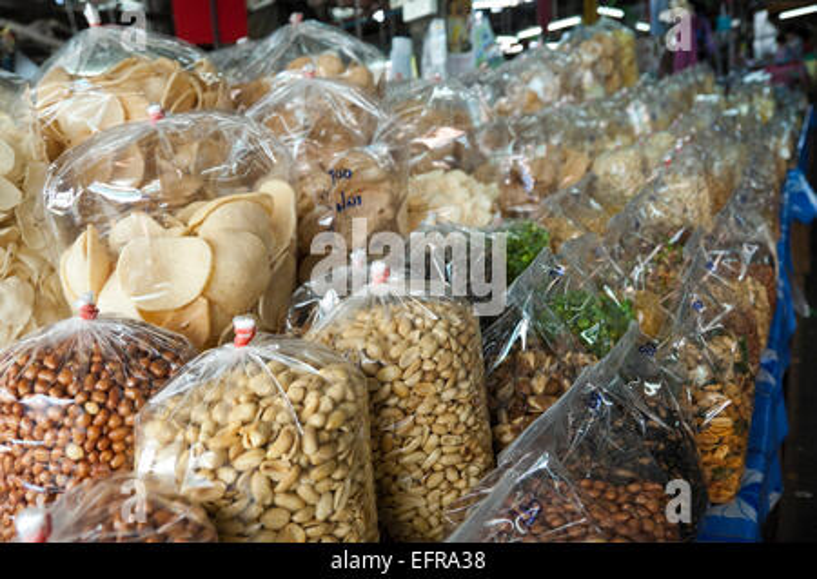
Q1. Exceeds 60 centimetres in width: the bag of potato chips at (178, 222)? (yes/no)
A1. no

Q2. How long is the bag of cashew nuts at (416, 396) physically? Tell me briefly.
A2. Estimated 25 centimetres.

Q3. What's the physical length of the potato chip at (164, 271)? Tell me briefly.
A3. 13 centimetres.

